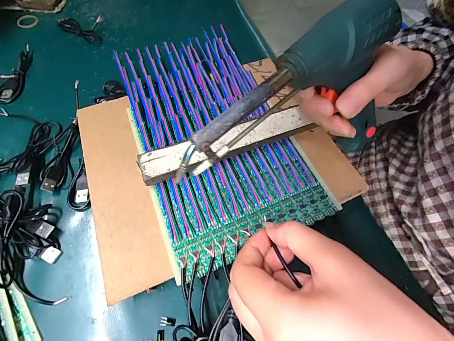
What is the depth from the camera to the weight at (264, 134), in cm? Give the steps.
Opposite edges: (140, 172), (304, 117)
Physical span parallel to the image plane ≈ 17.9 cm
Apparent span = √((304 - 140)² + (172 - 117)²) = 173 px
Focal length ≈ 240 px
Distance = focal length × physical span / apparent span = 240 × 17.9 / 173 = 24.8 cm
